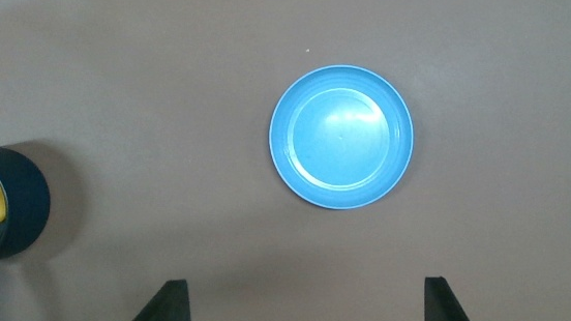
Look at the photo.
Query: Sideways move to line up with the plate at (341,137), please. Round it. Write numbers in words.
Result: Three centimetres to the right
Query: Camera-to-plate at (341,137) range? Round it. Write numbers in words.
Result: Fifty-six centimetres
